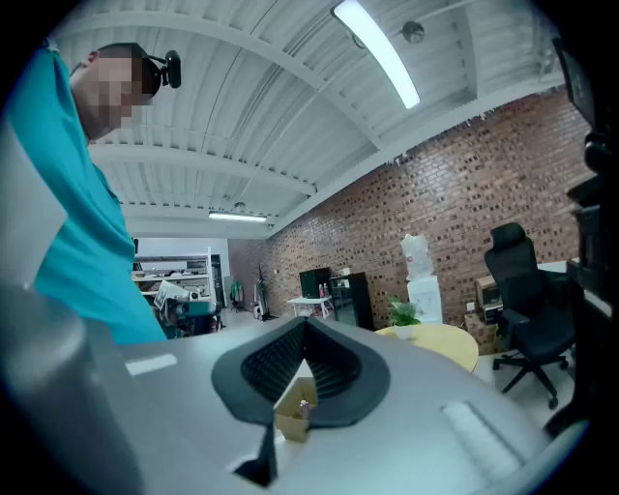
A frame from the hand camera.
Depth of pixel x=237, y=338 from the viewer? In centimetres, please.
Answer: 7.1cm
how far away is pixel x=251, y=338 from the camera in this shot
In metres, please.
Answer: 0.072m
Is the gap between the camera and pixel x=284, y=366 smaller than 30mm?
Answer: nope
